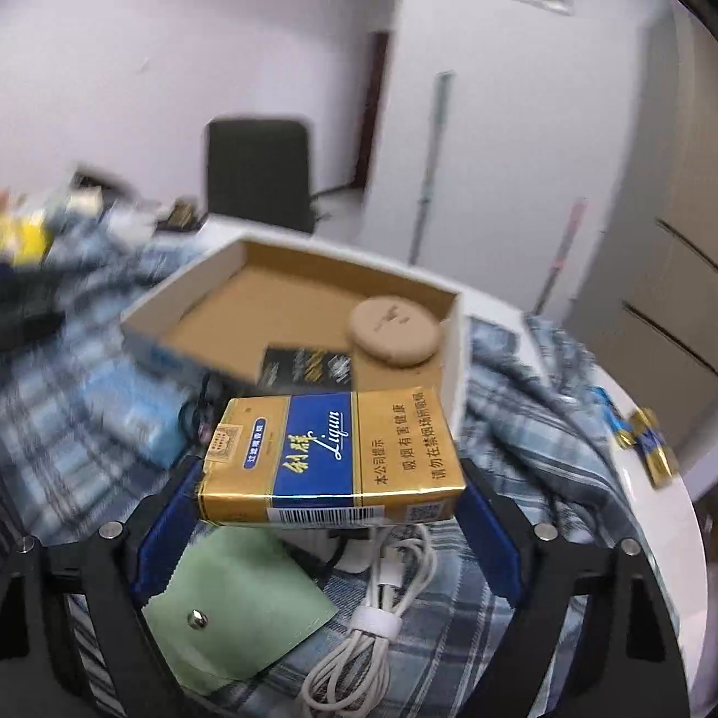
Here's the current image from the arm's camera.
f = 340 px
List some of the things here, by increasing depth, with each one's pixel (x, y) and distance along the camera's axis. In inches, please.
gold snack wrapper: [349, 459]; 4.2 in
green snap pouch: [235, 603]; 4.9 in
blue wrapper: [142, 411]; 7.1 in
black card: [284, 370]; 8.8 in
round beige case: [398, 332]; 11.1 in
shallow cardboard box: [222, 311]; 11.8 in
black chair: [258, 169]; 36.9 in

